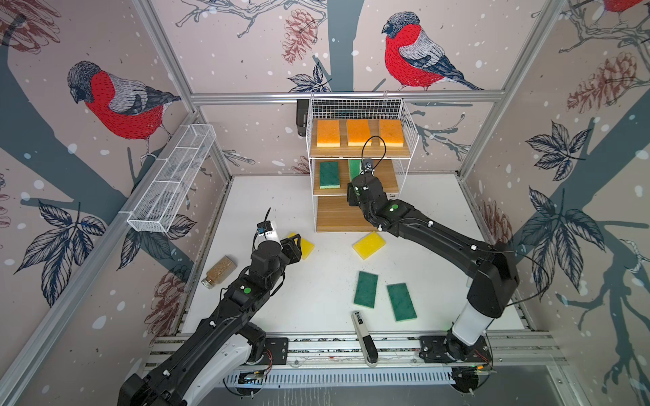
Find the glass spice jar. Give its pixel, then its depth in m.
(223, 268), 0.878 m
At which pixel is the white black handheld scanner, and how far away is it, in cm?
(370, 354), 69.2 cm
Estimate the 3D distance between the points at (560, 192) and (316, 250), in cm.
79.7
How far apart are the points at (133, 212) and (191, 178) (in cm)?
19.3
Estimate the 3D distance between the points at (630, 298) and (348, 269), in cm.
71.5
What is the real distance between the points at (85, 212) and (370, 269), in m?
0.830
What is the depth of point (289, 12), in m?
0.772
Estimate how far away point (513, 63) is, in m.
0.868
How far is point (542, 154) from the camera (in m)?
0.774
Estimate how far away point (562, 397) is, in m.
0.679
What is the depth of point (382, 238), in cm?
100.3
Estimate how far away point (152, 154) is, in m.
0.785
